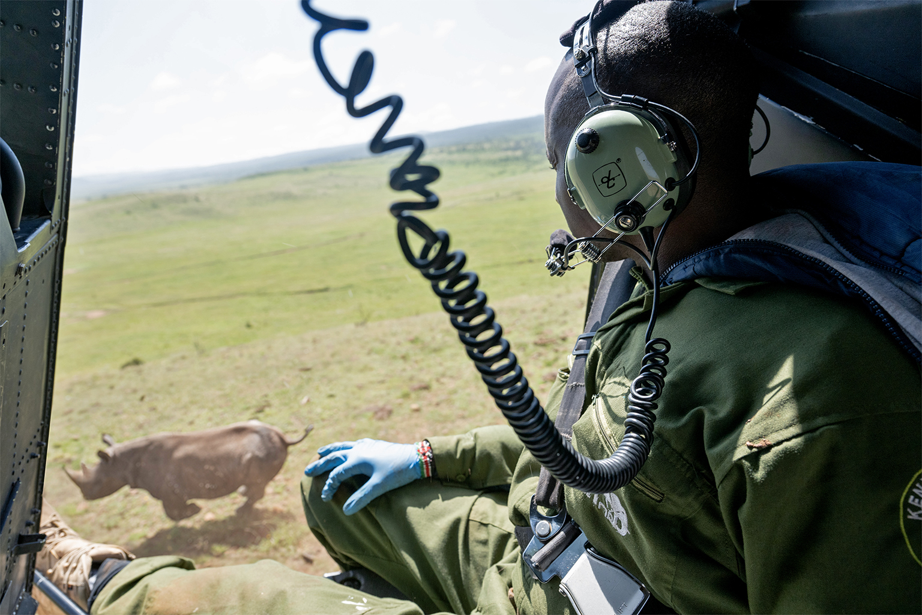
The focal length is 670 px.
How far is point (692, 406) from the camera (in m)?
0.573
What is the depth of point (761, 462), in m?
0.508
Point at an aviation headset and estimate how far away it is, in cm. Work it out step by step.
Position in the image: (627, 154)
Edge pixels: (579, 25), (651, 246)
Span in pixels = √((651 - 579)² + (246 - 25)²) = 232 px
True span ≈ 21.3 cm
Depth = focal length · true span / span in pixels = 670 · 21.3 / 232 = 61.5 cm
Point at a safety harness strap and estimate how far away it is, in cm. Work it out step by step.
Position in the image: (575, 382)
Edge pixels: (540, 504), (617, 261)
Span in pixels = √((617 - 540)² + (504 - 261)²) = 255 px
True span ≈ 32.3 cm
Depth = focal length · true span / span in pixels = 670 · 32.3 / 255 = 84.9 cm
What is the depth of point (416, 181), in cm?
42.4
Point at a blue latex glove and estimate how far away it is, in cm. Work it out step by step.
Position in the image: (369, 463)
Edge pixels: (304, 473), (421, 463)
Span in pixels = √((421 - 304)² + (473 - 463)²) = 117 px
True span ≈ 16.7 cm
Depth = focal length · true span / span in pixels = 670 · 16.7 / 117 = 95.6 cm
